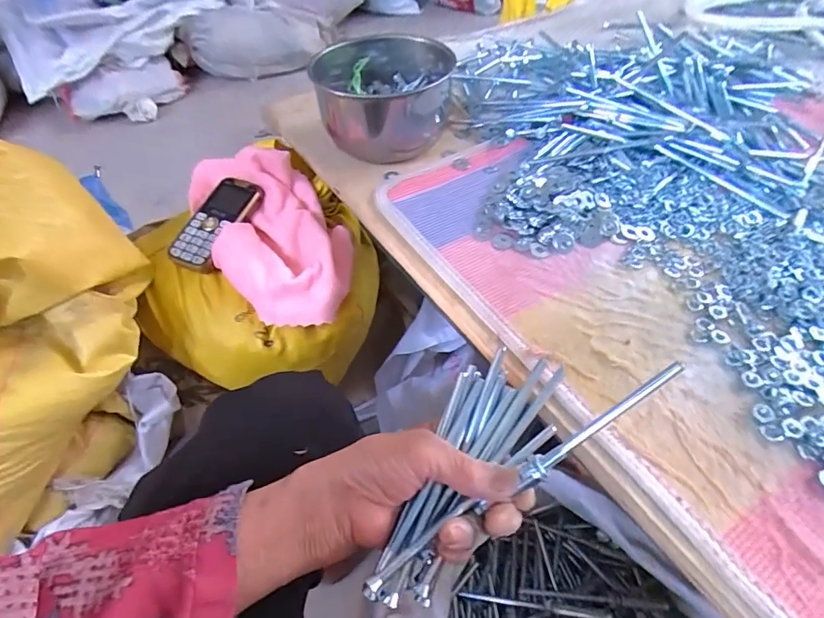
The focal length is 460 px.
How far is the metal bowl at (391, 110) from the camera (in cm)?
57.6
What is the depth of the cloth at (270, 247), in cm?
53.1
